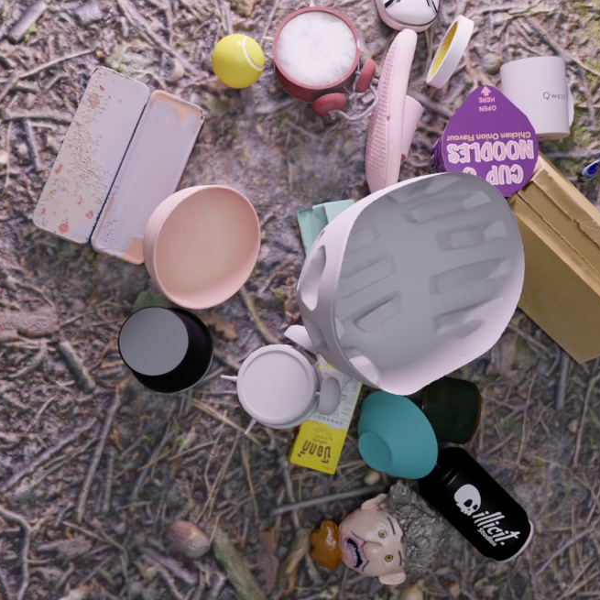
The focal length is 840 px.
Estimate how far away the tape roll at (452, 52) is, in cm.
107.8
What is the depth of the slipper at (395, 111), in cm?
106.2
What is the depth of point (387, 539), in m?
1.029
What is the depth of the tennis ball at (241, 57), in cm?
104.3
